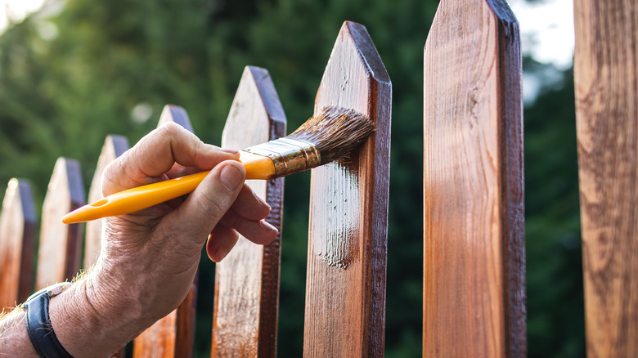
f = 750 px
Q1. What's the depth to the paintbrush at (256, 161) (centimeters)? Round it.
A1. 55cm

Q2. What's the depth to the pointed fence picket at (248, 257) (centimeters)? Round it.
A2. 71cm

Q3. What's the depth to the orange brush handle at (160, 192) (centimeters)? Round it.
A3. 53cm

